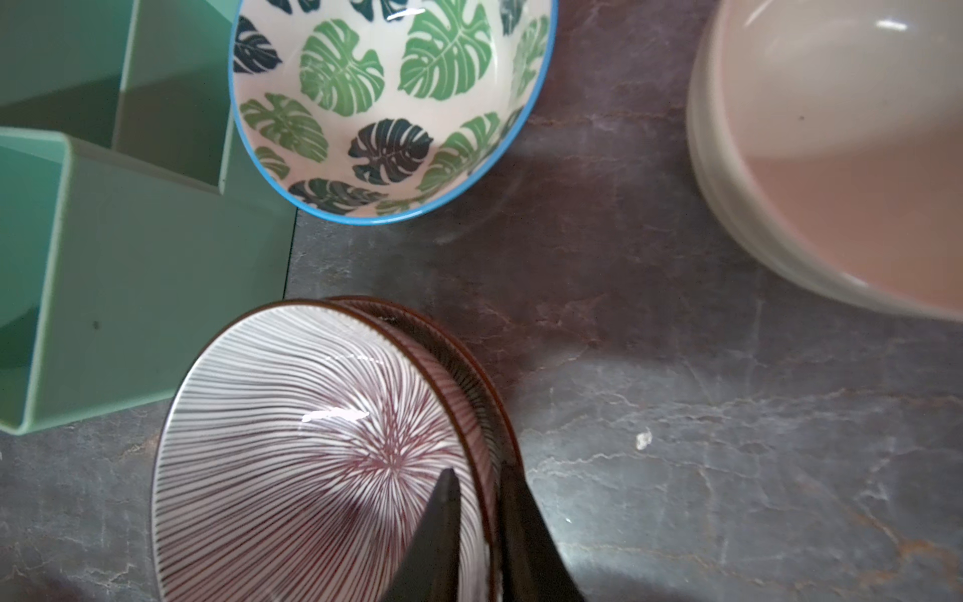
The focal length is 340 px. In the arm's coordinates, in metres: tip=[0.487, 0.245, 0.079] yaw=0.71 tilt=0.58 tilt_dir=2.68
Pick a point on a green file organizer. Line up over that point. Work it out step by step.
Green file organizer: pixel (148, 227)
Going straight down, the gripper lands at: (509, 422)
Offset right in the image ≈ -0.116 m
Offset up in the image ≈ 0.072 m
Image right, in the arm's axes = (cos(yaw), sin(yaw)) = (cos(0.71), sin(0.71)) = (0.758, 0.652)
Image up, in the arm's axes = (-sin(yaw), cos(yaw)) = (-0.652, 0.758)
Move = offset right * image right + offset up * image up = -0.116 * (0.758, 0.652) + 0.072 * (-0.652, 0.758) = (-0.135, -0.021) m
Target = tip + move = (0.487, 0.245) + (-0.135, -0.021) = (0.352, 0.224) m
Length of the move = sqrt((-0.135)^2 + (-0.021)^2) = 0.137 m
Lined up to begin with (within 0.02 m)? 0.137 >= 0.02, so no
